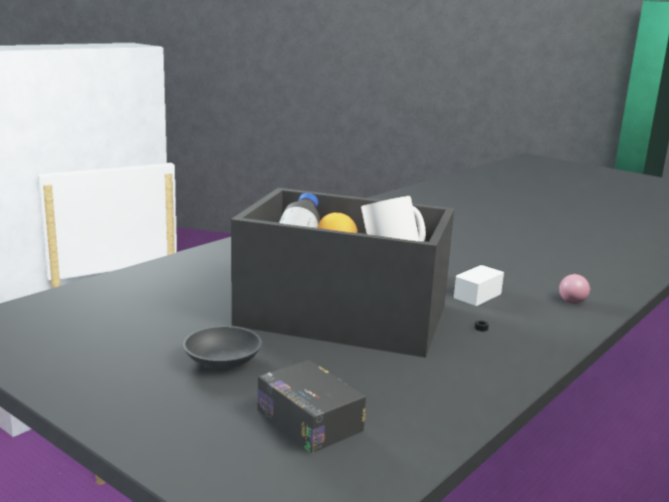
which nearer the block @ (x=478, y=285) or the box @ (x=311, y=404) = The box.
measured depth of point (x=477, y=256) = 58.7 inches.
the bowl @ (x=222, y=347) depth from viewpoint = 41.5 inches.
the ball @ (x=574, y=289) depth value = 49.2 inches.
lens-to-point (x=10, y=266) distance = 89.0 inches.
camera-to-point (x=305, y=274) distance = 42.3 inches.
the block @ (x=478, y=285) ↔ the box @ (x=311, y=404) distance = 19.5 inches.
